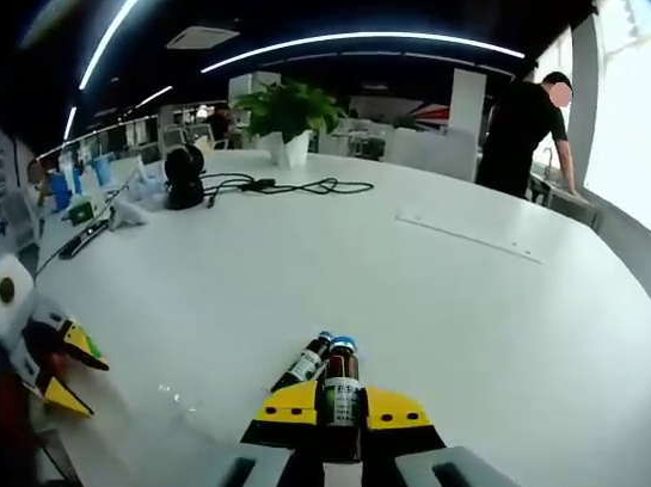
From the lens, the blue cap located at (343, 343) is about 0.18 metres away.
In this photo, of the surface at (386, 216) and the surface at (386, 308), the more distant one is the surface at (386, 216).
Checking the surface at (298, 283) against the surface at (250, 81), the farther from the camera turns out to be the surface at (250, 81).
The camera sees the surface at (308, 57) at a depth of 4.63 metres.
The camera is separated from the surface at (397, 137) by 1.25 metres.
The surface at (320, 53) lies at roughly 4.38 metres from the camera.
